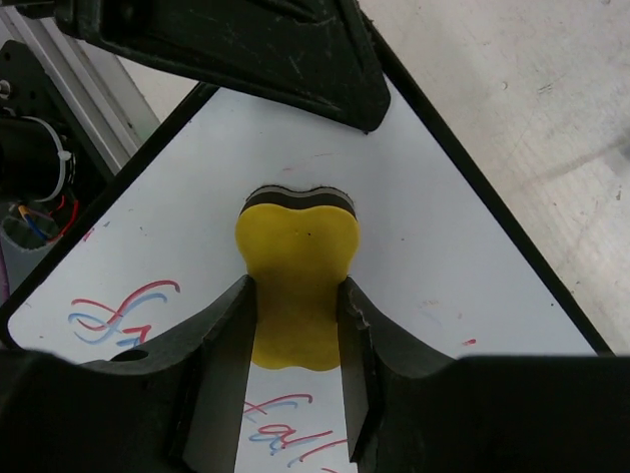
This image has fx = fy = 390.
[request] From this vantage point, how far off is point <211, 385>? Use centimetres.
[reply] 8.2 cm from the camera.
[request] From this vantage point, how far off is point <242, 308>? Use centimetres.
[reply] 11.6 cm from the camera.
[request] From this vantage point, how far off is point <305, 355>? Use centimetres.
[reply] 15.2 cm from the camera.
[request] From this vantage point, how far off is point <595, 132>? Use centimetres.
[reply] 19.9 cm from the camera.
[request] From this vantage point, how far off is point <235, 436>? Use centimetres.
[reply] 10.9 cm from the camera.
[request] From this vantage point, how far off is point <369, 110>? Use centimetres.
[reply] 11.7 cm from the camera.
